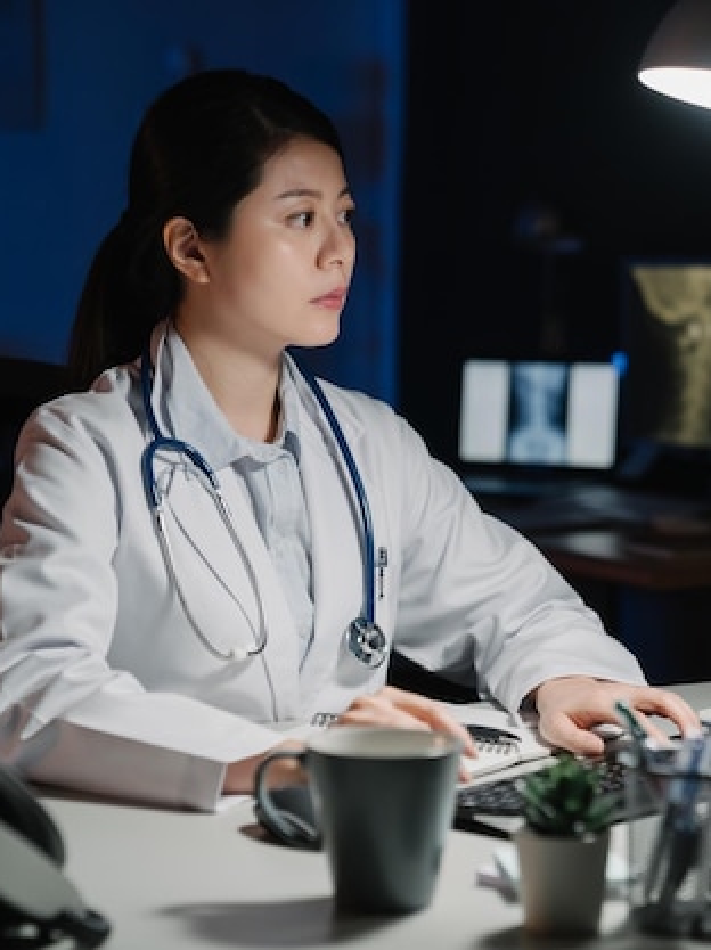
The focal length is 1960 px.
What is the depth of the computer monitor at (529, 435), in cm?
412.5
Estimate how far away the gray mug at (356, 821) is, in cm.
115.7
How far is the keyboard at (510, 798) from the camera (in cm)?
141.0
